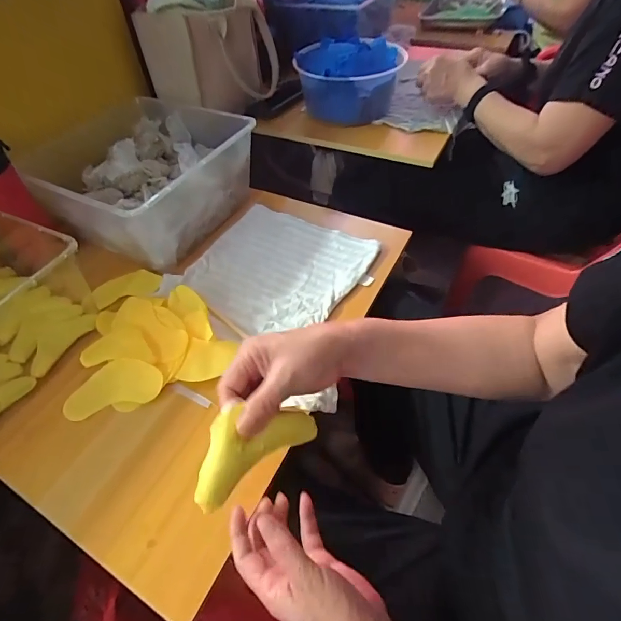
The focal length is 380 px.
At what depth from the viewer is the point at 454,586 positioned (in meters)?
0.37

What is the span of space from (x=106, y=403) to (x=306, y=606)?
329mm

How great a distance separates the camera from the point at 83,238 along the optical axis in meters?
0.67

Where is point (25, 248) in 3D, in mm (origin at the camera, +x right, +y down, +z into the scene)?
(-469, -102, 608)

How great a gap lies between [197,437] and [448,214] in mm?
685

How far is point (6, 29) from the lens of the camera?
2.113 feet

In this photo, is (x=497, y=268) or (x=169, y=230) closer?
(x=169, y=230)

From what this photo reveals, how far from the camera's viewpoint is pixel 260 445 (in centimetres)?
28.9

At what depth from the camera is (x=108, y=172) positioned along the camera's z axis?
632mm

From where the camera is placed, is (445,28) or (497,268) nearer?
(497,268)

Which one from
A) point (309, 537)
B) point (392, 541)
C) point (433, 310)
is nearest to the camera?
point (309, 537)

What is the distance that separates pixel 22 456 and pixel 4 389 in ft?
0.30

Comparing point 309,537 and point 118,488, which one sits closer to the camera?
point 309,537

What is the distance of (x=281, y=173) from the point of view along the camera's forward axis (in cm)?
122.3

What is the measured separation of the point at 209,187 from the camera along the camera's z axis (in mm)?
624

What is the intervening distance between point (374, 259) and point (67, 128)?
2.489 feet

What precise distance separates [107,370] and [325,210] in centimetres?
44.8

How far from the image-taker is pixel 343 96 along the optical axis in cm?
74.0

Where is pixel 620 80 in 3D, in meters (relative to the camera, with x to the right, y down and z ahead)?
(0.439, -0.328, 0.565)

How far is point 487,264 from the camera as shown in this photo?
0.91 meters

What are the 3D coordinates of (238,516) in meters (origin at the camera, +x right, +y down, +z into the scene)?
(-0.067, 0.188, 0.352)

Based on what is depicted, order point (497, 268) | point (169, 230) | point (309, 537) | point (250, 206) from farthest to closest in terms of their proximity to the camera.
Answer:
point (497, 268) > point (250, 206) > point (169, 230) > point (309, 537)

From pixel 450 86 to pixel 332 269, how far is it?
0.49m
